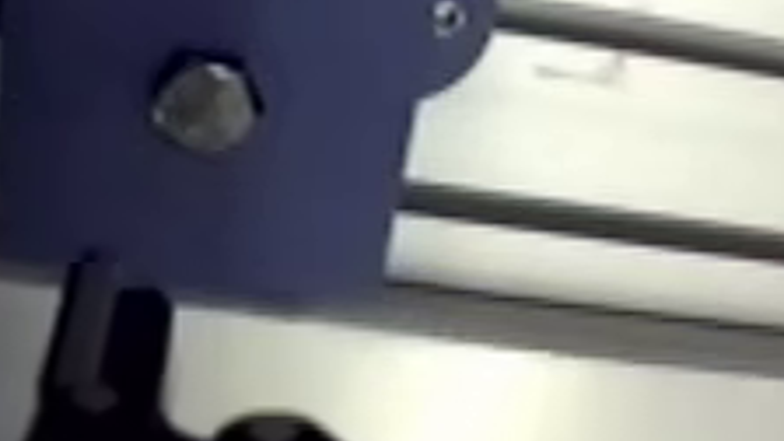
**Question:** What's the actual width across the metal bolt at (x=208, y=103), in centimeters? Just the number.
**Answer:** 1.9

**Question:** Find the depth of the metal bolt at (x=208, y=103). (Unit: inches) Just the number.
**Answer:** 9.1

